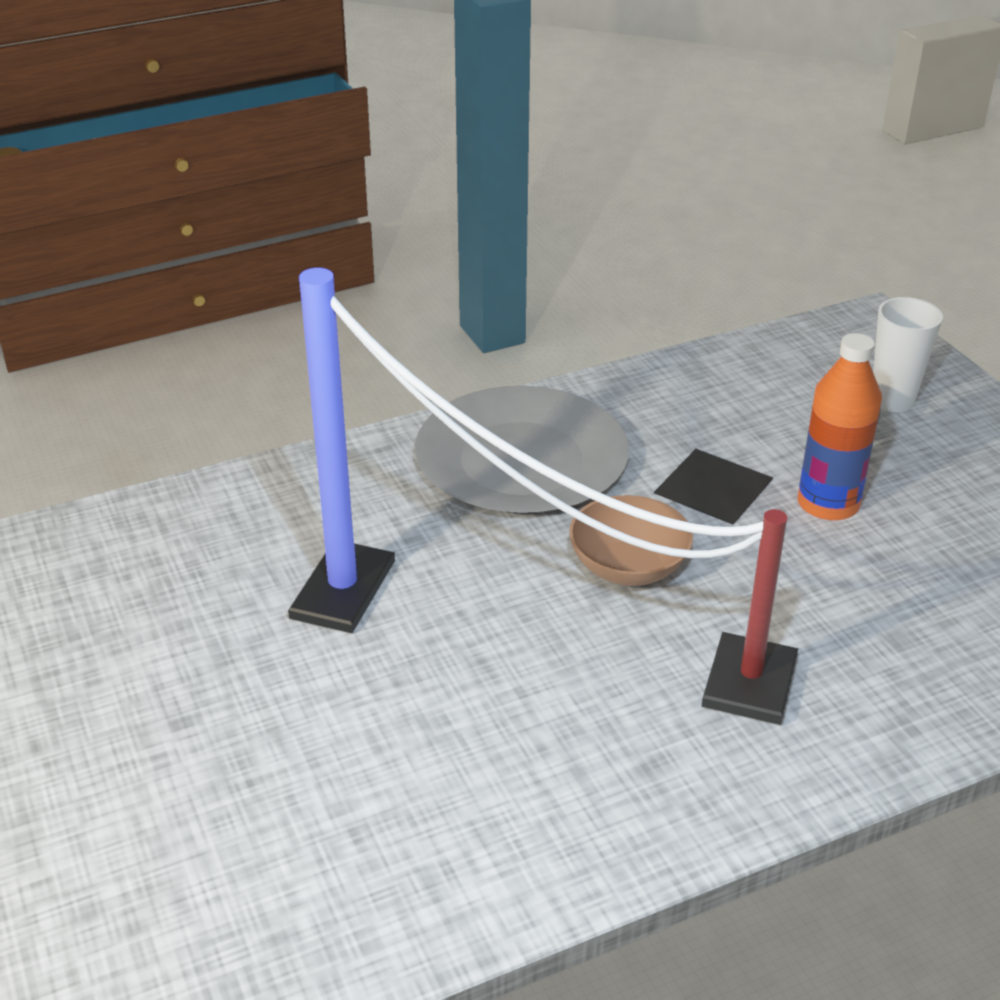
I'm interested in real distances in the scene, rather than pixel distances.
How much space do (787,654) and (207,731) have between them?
50.9 centimetres

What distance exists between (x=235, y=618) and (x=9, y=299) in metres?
2.140

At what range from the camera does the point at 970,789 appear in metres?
1.188

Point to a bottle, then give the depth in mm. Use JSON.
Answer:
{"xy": [841, 434], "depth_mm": 1384}

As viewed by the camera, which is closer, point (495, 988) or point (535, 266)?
point (495, 988)

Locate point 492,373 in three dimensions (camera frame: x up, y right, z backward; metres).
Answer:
(0.276, -0.016, -3.143)

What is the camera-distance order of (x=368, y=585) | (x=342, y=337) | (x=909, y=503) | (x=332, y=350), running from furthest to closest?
(x=342, y=337), (x=909, y=503), (x=368, y=585), (x=332, y=350)

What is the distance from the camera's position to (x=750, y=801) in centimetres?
116.6

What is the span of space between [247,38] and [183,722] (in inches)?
86.03

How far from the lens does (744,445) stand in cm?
154.8

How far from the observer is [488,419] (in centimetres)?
157.2

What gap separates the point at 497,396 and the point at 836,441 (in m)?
0.388

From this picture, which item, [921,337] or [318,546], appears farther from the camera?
[921,337]

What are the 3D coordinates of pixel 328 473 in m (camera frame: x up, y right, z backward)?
(0.023, -0.150, -1.261)

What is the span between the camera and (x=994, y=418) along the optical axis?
1589 millimetres

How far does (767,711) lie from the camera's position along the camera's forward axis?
4.020 ft

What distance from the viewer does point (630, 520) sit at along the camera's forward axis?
1419 millimetres

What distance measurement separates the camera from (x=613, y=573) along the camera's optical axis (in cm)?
133.0

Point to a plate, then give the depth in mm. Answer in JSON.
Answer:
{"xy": [536, 431], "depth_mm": 1561}
